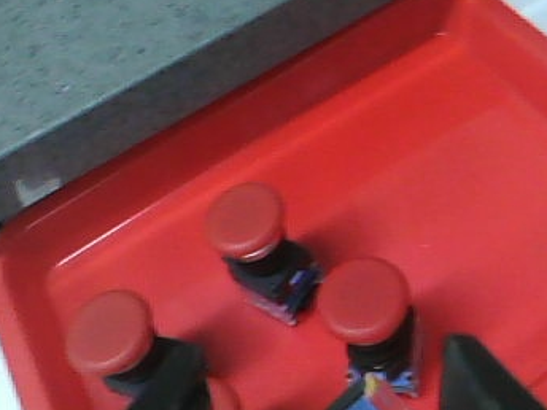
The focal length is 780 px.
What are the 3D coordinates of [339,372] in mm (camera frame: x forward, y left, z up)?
(380, -32, -81)

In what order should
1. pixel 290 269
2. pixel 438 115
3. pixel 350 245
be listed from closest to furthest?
pixel 290 269
pixel 350 245
pixel 438 115

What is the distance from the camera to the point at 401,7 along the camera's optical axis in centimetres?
45.2

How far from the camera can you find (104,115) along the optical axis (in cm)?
40.3

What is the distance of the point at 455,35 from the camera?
475mm

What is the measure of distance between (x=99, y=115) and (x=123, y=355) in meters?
0.129

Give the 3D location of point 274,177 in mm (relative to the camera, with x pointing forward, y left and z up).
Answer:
(458, -1, 16)

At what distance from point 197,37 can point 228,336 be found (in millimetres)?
155

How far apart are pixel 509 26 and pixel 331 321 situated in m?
0.223

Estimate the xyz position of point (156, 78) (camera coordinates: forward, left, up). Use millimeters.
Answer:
(402, 59, 65)

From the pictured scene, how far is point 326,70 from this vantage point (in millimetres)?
460

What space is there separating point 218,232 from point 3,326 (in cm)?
13.9

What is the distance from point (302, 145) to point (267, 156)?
0.072 ft

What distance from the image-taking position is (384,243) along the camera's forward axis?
413mm

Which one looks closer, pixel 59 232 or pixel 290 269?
pixel 290 269

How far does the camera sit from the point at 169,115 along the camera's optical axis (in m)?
0.423

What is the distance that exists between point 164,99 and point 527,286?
0.208m

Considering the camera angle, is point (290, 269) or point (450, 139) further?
point (450, 139)

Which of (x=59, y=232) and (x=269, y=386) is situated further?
(x=59, y=232)

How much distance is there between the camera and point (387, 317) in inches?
12.08

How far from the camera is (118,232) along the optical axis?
46.5 centimetres

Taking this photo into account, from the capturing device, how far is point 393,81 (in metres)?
0.474

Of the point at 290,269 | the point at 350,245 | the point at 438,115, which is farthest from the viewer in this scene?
the point at 438,115
